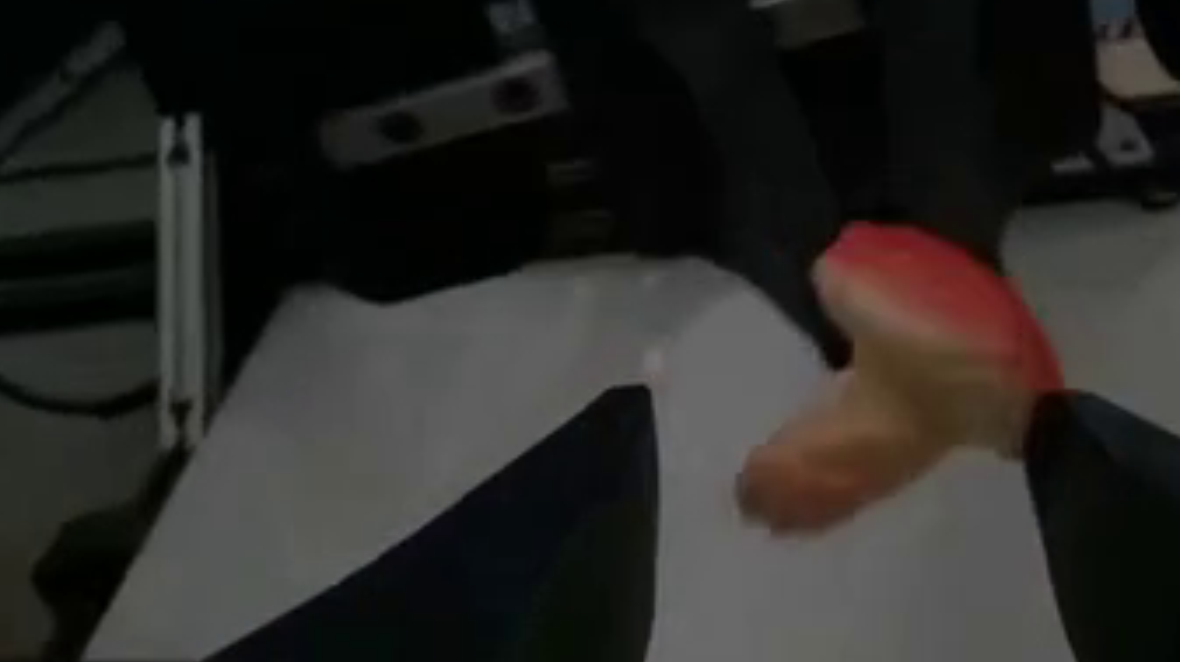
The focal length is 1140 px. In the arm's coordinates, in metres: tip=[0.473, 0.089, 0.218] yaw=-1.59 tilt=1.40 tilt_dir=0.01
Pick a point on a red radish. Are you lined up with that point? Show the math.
Red radish: at (940, 387)
Spot straight below the gripper: (861, 435)
Error right in the image ≈ 0.006 m
Error up in the image ≈ -0.014 m (as if seen from straight overhead; perspective puts the point's pixel above the landing spot)
Image right, in the arm's axes = (cos(yaw), sin(yaw)) = (cos(-1.59), sin(-1.59)) = (-0.019, -1.000)
Image up, in the arm's axes = (-sin(yaw), cos(yaw)) = (1.000, -0.019)
Move = error right × image right + error up × image up = 0.006 × (-0.019, -1.000) + (-0.014) × (1.000, -0.019) = (-0.014, -0.006) m
Goal = tip + move = (0.473, 0.089) + (-0.014, -0.006) = (0.459, 0.083) m
Length of the move = √((-0.014)² + (-0.006)²) = 0.015 m
Lined up (within 0.02 m)? 0.015 < 0.02, so yes
